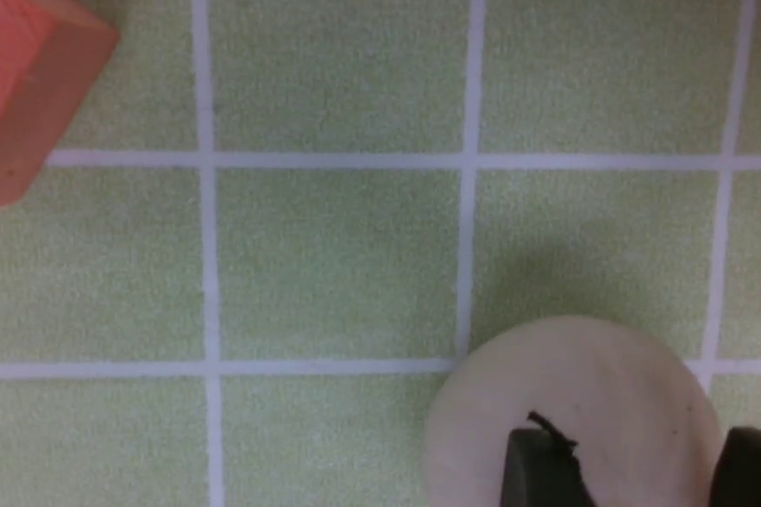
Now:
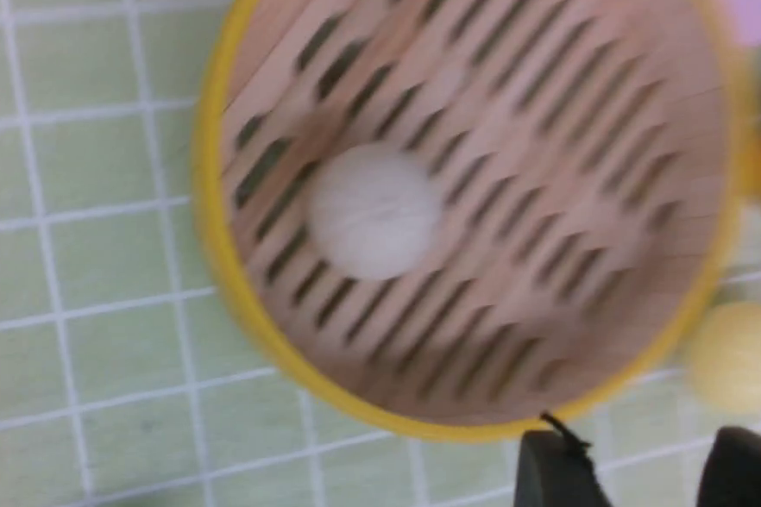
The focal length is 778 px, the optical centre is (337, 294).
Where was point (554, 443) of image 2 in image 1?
on the gripper
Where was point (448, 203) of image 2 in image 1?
out of view
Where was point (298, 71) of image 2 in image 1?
out of view
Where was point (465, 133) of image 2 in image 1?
out of view
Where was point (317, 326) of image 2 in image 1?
out of view
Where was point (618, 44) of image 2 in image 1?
out of view
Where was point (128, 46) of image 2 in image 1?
out of view
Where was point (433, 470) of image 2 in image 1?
out of view
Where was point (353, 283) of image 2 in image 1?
out of view
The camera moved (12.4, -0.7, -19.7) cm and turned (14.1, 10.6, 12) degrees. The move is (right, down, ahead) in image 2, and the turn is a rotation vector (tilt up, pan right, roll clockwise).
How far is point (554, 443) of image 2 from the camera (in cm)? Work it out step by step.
In image 1: it moves with the camera, so can't triangulate
Depth ≈ 10.9 cm
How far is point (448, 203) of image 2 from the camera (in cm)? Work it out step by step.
In image 1: out of view, so can't triangulate
Depth ≈ 37.4 cm
